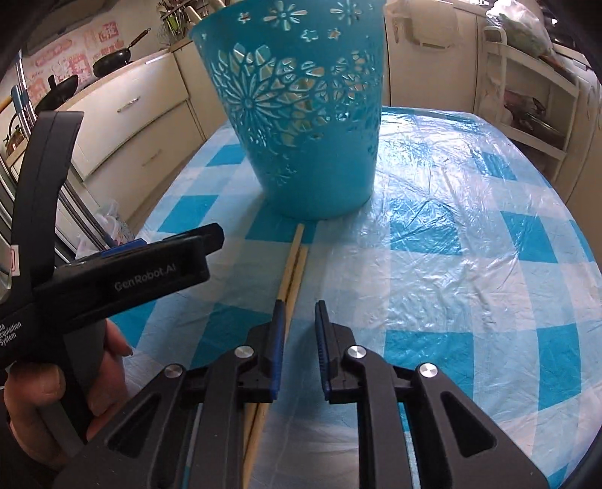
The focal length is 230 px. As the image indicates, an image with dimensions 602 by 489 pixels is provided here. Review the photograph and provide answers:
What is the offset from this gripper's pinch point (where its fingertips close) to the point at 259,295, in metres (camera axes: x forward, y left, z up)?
(0.018, 0.027, 0.009)

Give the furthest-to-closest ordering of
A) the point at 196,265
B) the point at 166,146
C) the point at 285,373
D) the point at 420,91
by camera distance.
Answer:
1. the point at 166,146
2. the point at 420,91
3. the point at 285,373
4. the point at 196,265

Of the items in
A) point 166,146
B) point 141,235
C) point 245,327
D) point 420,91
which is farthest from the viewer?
point 166,146

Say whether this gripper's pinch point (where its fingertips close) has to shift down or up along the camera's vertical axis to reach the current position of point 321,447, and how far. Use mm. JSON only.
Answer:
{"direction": "down", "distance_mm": 60}

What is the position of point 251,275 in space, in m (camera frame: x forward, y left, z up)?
(0.158, 0.034, -0.016)

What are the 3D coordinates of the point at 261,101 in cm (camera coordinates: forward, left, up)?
(10.3, 2.1, 8.0)

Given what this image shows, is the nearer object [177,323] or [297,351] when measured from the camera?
[297,351]

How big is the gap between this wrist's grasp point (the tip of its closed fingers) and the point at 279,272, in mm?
37

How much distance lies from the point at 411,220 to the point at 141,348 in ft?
0.74

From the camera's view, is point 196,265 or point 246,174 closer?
point 196,265

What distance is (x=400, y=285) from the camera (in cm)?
13.2

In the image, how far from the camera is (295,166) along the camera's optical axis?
13.9cm

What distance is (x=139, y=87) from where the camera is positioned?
27.36 inches

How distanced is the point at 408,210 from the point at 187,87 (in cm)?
141.6

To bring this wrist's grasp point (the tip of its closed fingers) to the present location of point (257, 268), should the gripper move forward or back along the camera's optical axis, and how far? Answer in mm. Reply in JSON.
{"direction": "forward", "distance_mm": 32}

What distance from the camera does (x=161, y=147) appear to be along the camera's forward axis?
1.00 metres

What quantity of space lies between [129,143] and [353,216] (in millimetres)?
1185

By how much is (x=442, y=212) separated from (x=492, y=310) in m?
0.09

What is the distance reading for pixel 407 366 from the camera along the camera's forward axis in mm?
102

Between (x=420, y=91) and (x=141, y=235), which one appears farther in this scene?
(x=420, y=91)

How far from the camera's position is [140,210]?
3.299 feet

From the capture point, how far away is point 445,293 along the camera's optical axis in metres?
0.12

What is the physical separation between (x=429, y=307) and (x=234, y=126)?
17.0 cm

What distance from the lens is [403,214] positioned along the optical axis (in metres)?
0.17

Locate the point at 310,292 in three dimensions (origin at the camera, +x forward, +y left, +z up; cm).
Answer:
(14.2, -0.6, -2.5)

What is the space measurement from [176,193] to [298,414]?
263 millimetres

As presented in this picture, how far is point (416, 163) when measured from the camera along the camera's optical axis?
0.672 ft
